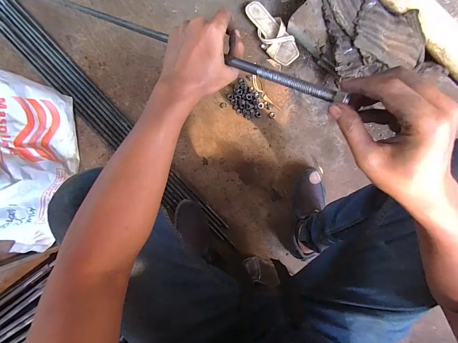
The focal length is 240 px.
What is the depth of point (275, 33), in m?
0.779
